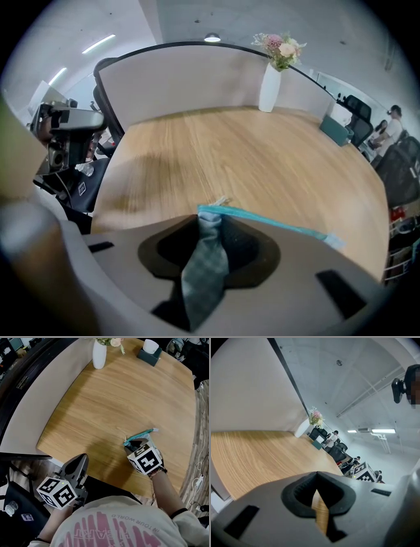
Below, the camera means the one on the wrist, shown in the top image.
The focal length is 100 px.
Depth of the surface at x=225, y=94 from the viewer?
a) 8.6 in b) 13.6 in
b
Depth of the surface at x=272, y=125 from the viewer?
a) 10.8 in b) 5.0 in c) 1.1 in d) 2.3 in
a
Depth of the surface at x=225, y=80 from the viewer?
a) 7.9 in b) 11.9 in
b
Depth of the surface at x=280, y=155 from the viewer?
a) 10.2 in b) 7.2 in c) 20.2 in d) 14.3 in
b
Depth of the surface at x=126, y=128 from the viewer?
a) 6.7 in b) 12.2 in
b
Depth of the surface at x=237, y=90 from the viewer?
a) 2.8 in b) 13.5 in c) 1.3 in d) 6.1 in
b
